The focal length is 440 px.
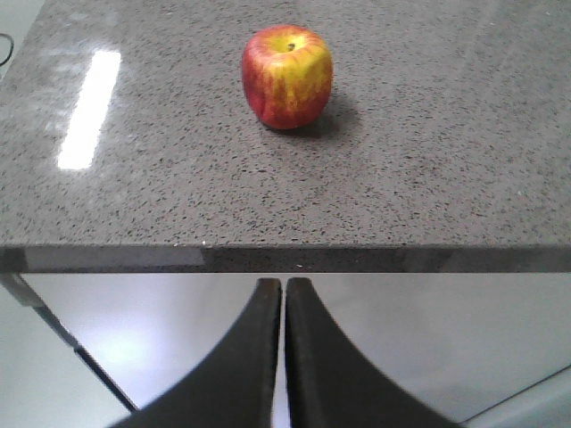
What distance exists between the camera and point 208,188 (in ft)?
1.062

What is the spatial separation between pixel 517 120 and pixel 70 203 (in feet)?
1.228

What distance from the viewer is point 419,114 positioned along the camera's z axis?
1.288ft

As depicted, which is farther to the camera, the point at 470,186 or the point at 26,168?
the point at 470,186

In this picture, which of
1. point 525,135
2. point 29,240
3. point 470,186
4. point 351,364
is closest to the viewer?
point 351,364

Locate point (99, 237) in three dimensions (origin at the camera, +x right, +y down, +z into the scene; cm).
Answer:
(-12.1, 2.4, 29.2)

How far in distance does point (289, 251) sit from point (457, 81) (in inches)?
9.98

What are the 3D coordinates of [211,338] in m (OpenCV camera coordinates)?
(-0.071, 0.135, 0.433)

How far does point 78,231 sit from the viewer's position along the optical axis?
0.963 feet

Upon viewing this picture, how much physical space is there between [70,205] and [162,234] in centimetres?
6.9

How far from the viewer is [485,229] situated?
321mm

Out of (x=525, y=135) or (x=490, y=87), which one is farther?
(x=490, y=87)

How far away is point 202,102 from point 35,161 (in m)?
0.137

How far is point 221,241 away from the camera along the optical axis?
11.71 inches

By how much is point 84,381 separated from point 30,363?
0.142 m

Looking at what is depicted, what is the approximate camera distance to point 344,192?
1.088 feet

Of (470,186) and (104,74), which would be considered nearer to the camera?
(470,186)

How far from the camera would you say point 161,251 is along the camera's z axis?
29.7 centimetres

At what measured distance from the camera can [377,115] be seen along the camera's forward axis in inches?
15.29

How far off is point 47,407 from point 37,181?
99.1cm

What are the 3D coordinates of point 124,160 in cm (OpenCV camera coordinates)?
(-12.0, -3.0, 33.3)

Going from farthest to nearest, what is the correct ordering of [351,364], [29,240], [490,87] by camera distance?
1. [490,87]
2. [29,240]
3. [351,364]

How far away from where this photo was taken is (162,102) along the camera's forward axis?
37.6 cm
